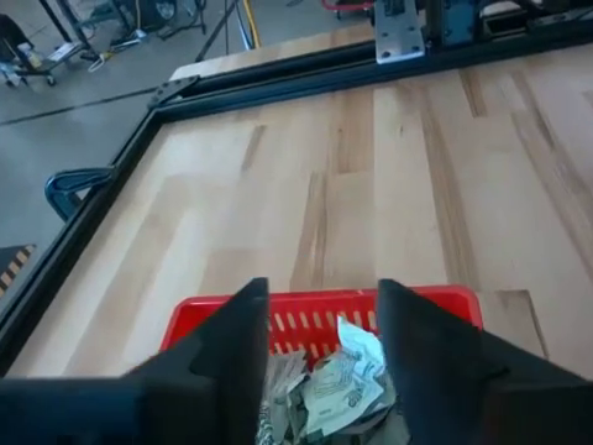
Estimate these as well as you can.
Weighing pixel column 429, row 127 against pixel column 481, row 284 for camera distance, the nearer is pixel column 481, row 284.
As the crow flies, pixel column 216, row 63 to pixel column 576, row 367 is 56 centimetres.
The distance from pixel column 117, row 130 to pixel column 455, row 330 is 281 centimetres.
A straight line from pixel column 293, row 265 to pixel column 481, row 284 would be 12 centimetres long.
